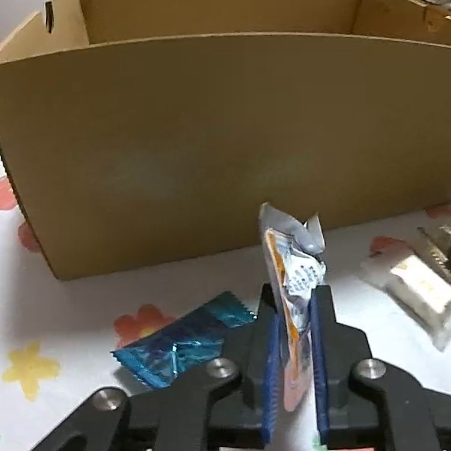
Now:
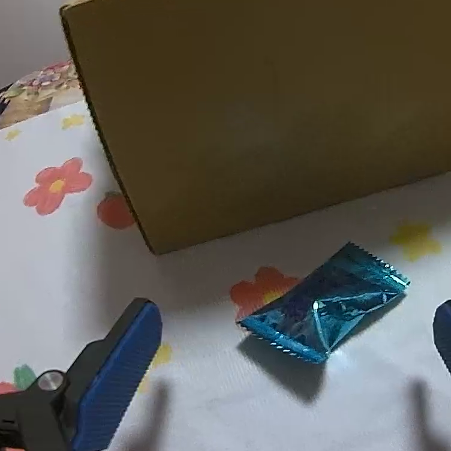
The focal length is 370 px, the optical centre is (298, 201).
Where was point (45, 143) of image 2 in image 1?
out of view
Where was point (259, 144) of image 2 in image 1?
[144, 196]
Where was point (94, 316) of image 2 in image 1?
[5, 329]
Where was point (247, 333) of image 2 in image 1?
[119, 363]
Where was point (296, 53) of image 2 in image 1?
[175, 119]
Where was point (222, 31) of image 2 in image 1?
[107, 98]
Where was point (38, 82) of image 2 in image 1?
hidden
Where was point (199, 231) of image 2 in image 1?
[96, 264]
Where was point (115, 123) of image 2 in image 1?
[21, 168]
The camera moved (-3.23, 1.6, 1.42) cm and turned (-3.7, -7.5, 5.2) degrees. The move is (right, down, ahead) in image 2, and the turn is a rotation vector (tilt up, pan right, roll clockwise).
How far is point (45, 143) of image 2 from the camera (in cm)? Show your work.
Same point in image 1: out of view, so can't triangulate
Depth by eye ≈ 25.0 cm
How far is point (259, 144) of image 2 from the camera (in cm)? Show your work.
Same point in image 1: (144, 196)
Lens distortion: too large to triangulate
Depth by eye ≈ 14.7 cm
